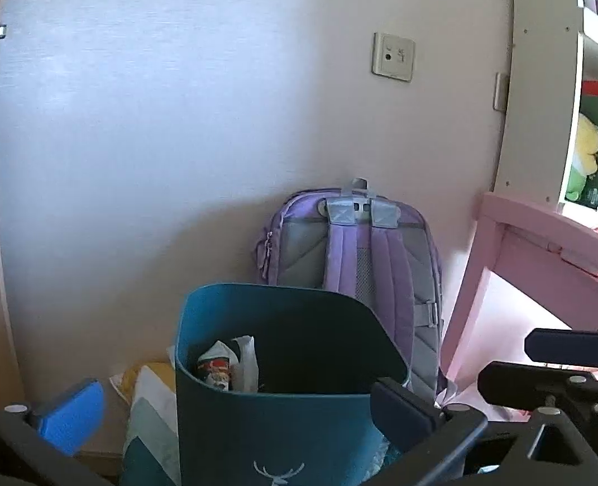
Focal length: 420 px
the point at (303, 272) z distance from camera (centimetres) = 68.3
range to the point at (84, 117) (centimetres) = 62.8
the point at (487, 61) observed depth (centimetres) = 76.9
depth reading for the point at (440, 109) (centimetres) = 78.0
depth of the point at (573, 133) (centimetres) = 62.9
the point at (548, 198) distance to camera (centimetres) = 68.8
